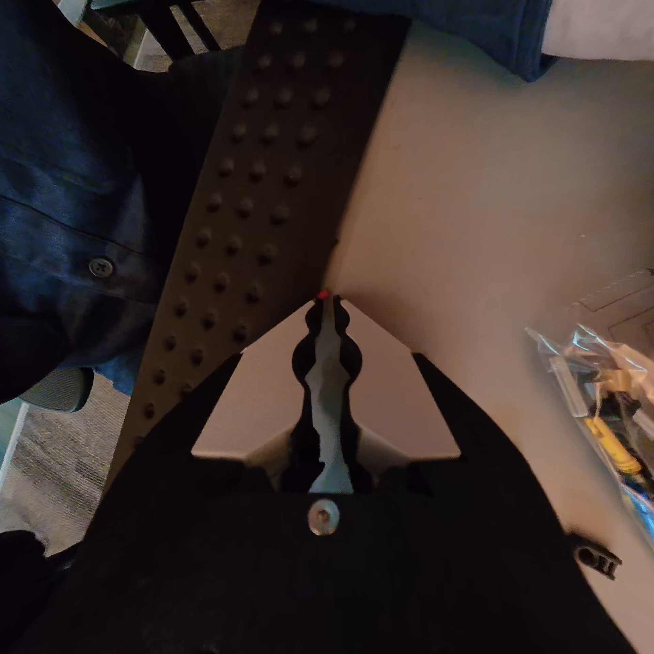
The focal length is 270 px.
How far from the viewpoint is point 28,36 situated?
0.495 feet

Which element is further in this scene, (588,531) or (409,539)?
(588,531)

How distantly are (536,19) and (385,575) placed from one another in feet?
0.563

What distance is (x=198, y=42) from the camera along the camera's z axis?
3.547ft

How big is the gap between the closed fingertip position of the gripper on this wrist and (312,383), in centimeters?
4.8

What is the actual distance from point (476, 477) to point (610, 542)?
0.111 metres

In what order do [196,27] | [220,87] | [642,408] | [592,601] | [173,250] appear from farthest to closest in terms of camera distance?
1. [196,27]
2. [220,87]
3. [173,250]
4. [642,408]
5. [592,601]

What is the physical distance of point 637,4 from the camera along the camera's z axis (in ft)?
0.270

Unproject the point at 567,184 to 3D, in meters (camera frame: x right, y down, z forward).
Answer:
(0.112, -0.066, 0.127)

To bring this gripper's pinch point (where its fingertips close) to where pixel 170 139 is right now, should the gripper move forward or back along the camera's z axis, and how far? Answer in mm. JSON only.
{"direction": "forward", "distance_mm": 120}

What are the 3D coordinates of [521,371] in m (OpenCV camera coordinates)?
(0.089, 0.021, 0.126)

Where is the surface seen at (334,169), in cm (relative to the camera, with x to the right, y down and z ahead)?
(0.4, -8.5, 14.7)

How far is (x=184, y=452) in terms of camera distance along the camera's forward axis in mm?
64

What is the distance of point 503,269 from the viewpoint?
13.3cm

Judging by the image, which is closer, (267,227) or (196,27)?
(267,227)

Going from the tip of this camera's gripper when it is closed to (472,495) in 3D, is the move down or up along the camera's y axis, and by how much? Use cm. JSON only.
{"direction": "down", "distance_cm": 5.0}

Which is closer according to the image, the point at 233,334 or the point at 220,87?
the point at 233,334

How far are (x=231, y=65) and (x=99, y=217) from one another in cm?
24.7

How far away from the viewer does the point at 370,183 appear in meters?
0.158

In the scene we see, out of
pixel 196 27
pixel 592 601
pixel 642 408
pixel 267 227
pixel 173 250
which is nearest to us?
pixel 592 601

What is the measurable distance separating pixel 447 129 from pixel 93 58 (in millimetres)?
247

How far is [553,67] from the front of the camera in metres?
0.133

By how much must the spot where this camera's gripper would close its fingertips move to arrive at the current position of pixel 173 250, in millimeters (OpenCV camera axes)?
(-132, -50, 82)

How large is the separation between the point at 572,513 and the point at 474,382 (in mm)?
63

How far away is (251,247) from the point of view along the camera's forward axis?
151 mm

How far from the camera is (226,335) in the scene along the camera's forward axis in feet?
0.494

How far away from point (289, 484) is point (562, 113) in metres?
0.230
